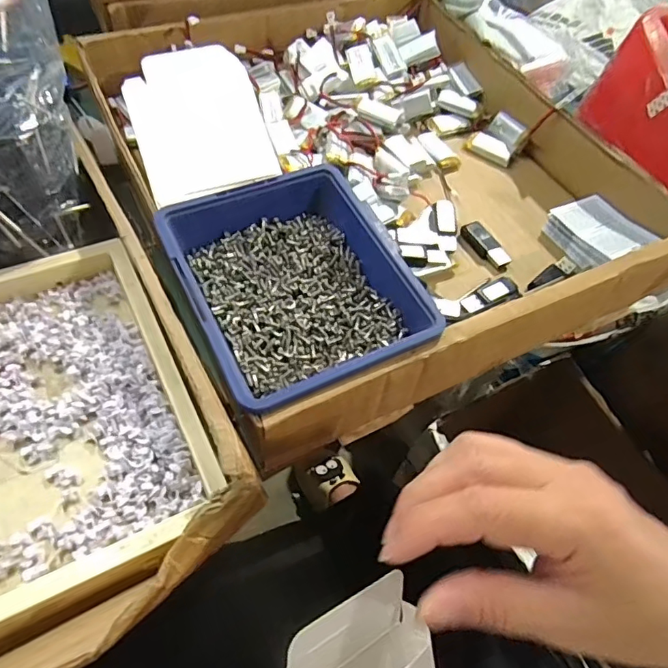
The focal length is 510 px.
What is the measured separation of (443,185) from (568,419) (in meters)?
0.507

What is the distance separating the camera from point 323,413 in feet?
0.854

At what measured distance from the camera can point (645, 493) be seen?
73.0 cm

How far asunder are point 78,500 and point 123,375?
0.068m

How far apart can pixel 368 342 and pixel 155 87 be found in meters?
0.275

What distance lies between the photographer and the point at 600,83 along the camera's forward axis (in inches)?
18.42

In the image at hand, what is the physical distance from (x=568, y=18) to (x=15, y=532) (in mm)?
1339

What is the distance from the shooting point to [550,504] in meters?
0.186

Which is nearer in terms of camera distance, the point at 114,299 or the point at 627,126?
the point at 114,299

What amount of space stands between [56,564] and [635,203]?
0.452 meters

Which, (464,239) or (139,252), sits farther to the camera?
(464,239)

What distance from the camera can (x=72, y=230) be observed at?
0.327 metres

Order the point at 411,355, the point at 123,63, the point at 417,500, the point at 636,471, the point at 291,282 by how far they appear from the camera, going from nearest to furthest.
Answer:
the point at 417,500 < the point at 411,355 < the point at 291,282 < the point at 123,63 < the point at 636,471

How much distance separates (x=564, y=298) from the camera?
0.312 metres

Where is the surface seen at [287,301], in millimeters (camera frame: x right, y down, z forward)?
(-29, -20, 314)

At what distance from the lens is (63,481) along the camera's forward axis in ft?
0.837

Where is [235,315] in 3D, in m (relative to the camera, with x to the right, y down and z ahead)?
(-0.058, -0.011, 0.295)

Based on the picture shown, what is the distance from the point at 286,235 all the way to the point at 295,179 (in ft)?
0.116

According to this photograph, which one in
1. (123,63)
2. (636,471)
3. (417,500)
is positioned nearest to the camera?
(417,500)

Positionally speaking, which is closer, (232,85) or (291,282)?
(291,282)

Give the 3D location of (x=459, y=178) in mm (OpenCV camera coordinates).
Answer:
(109, -136, 452)

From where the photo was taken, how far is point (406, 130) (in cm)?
45.4

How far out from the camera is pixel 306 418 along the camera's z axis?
25.4 cm
